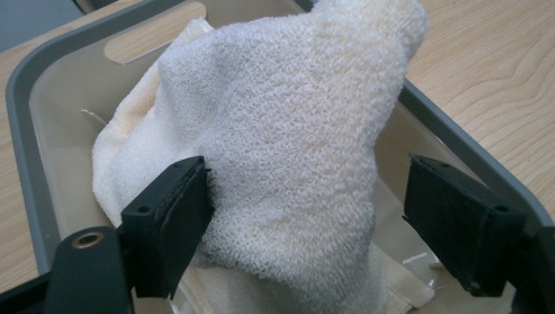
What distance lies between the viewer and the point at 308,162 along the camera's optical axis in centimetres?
7.5

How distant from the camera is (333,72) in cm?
7.5

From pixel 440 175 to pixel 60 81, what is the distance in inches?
9.42

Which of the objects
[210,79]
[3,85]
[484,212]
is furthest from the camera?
[3,85]

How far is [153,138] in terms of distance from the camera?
161 millimetres

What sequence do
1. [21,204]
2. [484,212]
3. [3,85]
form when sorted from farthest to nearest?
[3,85] > [21,204] > [484,212]

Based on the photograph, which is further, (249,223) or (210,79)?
(210,79)

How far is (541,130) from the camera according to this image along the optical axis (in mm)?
226

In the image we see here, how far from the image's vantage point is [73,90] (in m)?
0.208

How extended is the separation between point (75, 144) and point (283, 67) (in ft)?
0.636

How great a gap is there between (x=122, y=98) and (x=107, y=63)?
31mm

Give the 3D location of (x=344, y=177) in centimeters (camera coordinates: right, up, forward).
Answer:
(2.0, -0.6, 8.3)

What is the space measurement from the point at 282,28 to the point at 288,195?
52mm

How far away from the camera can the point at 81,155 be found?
0.204 meters

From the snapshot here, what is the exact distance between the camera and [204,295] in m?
0.171

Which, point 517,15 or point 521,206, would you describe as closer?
point 521,206

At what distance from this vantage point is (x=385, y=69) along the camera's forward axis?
85 mm

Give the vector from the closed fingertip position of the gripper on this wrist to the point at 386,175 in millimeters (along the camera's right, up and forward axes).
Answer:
(70, -6, 93)

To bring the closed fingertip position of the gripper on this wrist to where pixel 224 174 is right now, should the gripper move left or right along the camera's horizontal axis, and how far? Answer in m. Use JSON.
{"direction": "left", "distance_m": 0.025}

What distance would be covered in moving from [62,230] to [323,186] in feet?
0.448

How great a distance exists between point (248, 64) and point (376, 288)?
8.5cm

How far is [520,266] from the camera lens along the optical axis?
0.063 m

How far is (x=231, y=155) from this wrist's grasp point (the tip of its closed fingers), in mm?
40

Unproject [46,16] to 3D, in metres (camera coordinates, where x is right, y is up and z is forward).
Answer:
(-0.873, 0.533, 1.065)

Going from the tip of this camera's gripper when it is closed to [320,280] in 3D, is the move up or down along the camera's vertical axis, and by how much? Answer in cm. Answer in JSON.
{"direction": "down", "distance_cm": 2.8}

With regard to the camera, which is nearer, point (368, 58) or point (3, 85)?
point (368, 58)

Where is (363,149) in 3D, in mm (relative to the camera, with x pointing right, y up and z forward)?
(25, 2, 84)
